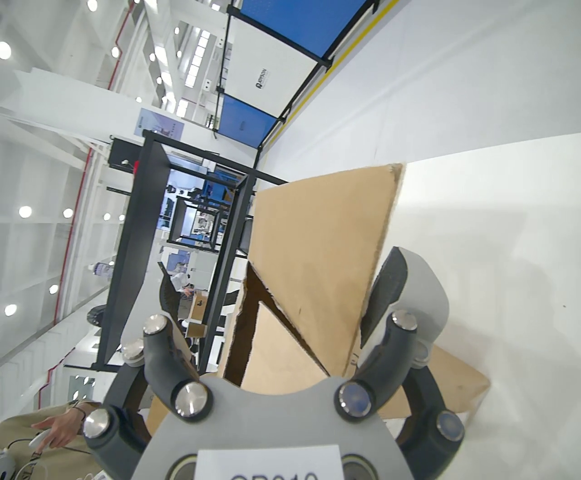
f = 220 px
Prompt: What's the as-the-crow-flies distance from the point at (490, 420) to the point at (416, 190)?
A) 0.250 meters
B) 0.400 meters
C) 0.157 meters
D) 0.639 meters
Response: A)

Prompt: What's the as-the-crow-flies distance from the point at (489, 317) to the point at (140, 271)?
A) 0.959 meters
B) 1.777 meters
Response: A)

Prompt: What's the as-the-crow-flies distance from the point at (368, 474) to the point at (80, 378)?
A) 3.571 meters
B) 2.248 meters
C) 5.674 meters
Response: C)

Prompt: Estimate the distance between the camera and the point at (490, 420).
A) 0.278 meters
B) 0.489 meters
C) 0.158 meters
D) 0.859 meters
Response: C)

Prompt: What distance separates the point at (80, 378) from the camera?
A) 6.564 meters
B) 3.675 meters
Response: B)

Prompt: Looking at this photo, would you say the point at (416, 200) is nearer to the camera than the point at (489, 317)?
A) No
B) Yes
Response: A)

Prompt: Report the depth value at the point at (140, 271).
A) 0.817 meters
B) 0.212 meters
C) 1.605 meters
D) 0.416 meters
Response: A)

Prompt: Guess how far the point at (416, 190) is from the lens.
A) 0.148 meters
B) 0.581 meters
C) 0.293 meters
Response: C)

